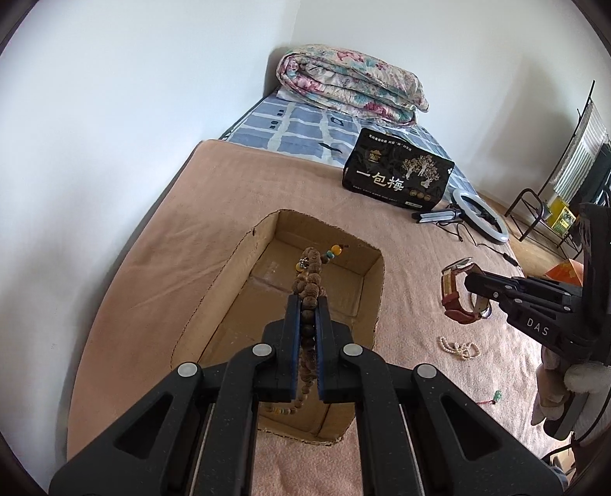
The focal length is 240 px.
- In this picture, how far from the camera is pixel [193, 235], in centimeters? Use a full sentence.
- Pixel [193, 235] sits 34.2 centimeters from the camera.
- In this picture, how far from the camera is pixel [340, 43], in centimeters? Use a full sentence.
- Pixel [340, 43] sits 106.2 centimeters from the camera.
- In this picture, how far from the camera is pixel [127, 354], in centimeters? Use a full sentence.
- Pixel [127, 354] sits 20.5 centimeters from the camera.
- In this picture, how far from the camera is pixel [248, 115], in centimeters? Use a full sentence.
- Pixel [248, 115] sits 76.3 centimeters from the camera.
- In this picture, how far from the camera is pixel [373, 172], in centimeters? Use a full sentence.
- Pixel [373, 172] sits 48.1 centimeters from the camera.
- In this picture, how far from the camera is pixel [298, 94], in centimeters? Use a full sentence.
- Pixel [298, 94] sits 93.6 centimeters from the camera.
